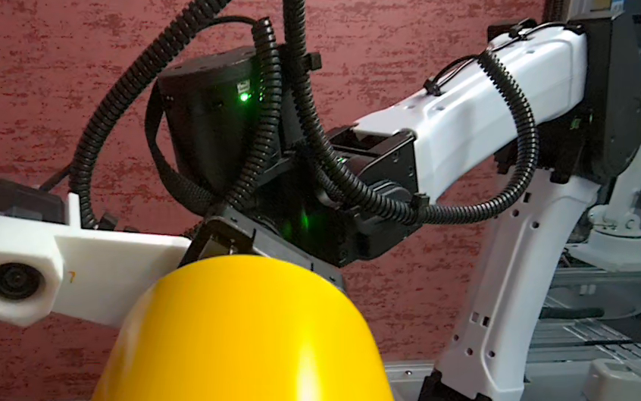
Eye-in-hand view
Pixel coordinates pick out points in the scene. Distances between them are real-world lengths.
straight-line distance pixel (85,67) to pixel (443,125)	0.49 m.
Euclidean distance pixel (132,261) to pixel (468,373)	0.37 m.
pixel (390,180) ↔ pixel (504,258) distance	0.21 m.
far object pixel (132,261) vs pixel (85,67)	Pixel (85,67).
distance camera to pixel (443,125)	0.35 m.
